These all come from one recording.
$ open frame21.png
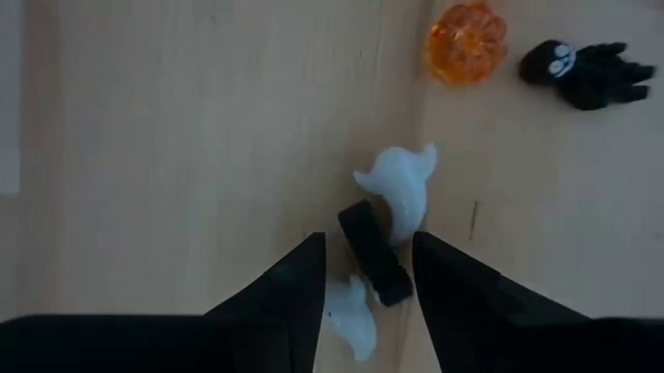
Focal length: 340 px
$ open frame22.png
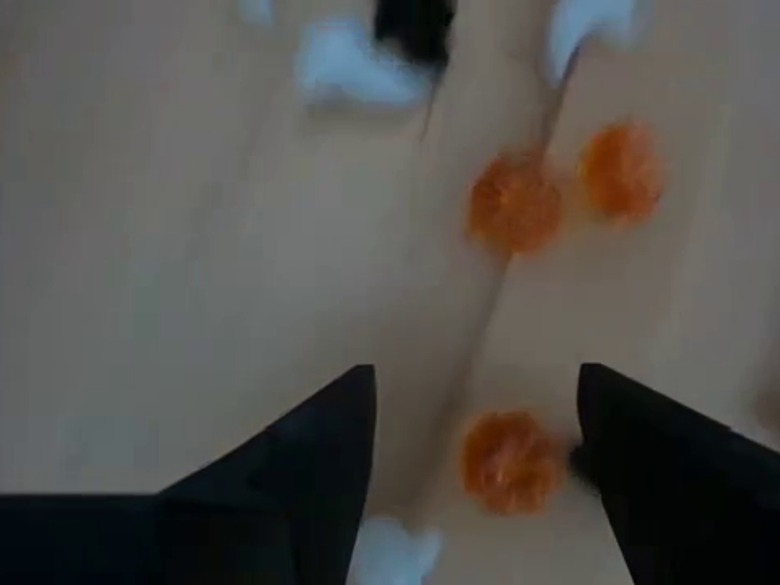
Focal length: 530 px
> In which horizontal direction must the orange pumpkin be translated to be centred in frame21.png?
Left
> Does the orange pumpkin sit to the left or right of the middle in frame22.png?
Right
